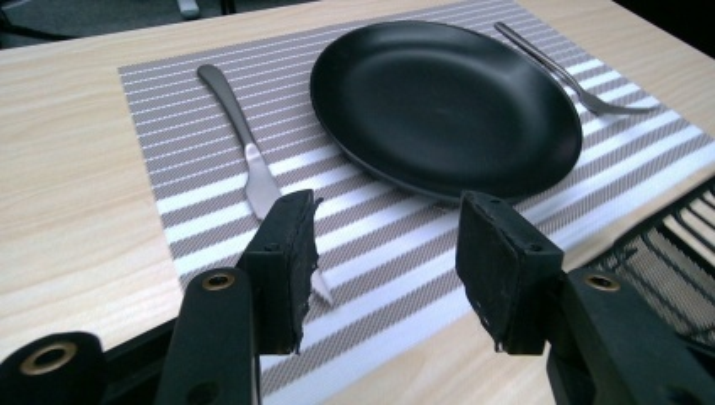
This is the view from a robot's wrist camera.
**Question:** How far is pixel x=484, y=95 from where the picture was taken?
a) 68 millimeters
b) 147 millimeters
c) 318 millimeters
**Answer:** c

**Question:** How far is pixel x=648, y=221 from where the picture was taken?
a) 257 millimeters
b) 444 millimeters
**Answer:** a

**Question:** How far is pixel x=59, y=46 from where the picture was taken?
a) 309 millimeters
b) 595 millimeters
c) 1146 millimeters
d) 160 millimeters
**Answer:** a

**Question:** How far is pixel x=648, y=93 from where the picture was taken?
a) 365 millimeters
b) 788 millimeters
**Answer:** a

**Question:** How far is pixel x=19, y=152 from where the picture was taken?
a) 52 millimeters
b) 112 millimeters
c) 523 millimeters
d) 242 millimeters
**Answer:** d

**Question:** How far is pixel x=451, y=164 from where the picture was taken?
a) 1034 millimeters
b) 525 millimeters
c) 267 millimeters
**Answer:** c

